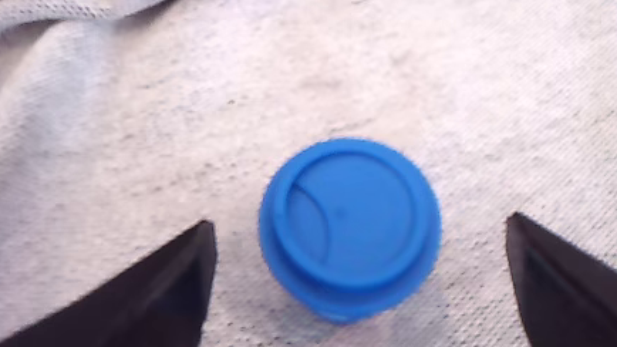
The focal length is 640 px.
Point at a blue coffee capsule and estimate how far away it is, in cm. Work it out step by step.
Location: (351, 229)
Edge pixels: (287, 290), (414, 164)
Size in pixels = √((414 - 287)² + (290 - 164)²) = 179 px
Physical size ≈ 3.7 cm
Distance = focal length · physical size / size in pixels = 640 · 3.7 / 179 = 13.2 cm
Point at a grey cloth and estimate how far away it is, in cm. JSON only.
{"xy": [585, 88], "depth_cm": 19.6}
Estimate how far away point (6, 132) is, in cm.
16.5
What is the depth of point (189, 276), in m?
0.12
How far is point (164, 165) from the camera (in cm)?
17.6
